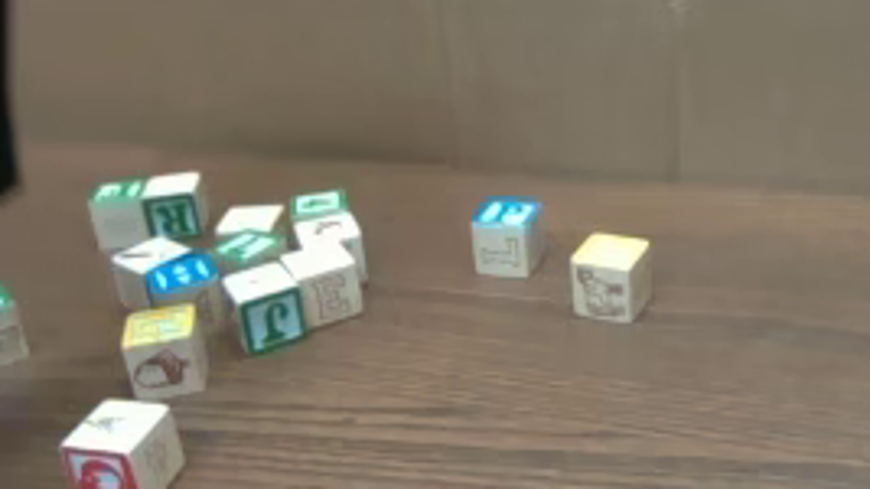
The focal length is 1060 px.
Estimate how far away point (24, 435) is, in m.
0.453
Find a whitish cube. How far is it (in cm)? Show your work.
Pixel: (164, 330)
Opposite edges: (156, 308), (172, 394)
Apparent span = sqrt((172 - 156)**2 + (394 - 308)**2) = 87 px
Actual span ~ 3.9 cm
Distance from the camera = focal length * actual span / apparent span = 1060 * 3.9 / 87 = 47.5 cm
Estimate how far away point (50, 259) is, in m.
0.615
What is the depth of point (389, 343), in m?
0.501
